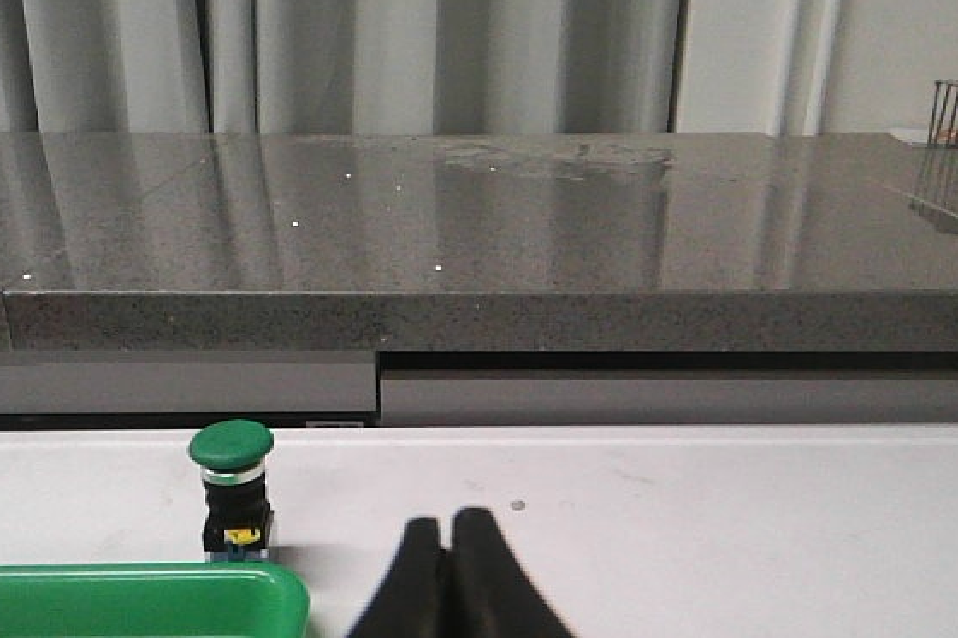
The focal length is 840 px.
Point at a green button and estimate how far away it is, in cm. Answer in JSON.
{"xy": [231, 443], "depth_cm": 39.5}
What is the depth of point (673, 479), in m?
0.51
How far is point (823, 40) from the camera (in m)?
1.03
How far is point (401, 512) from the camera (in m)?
0.48
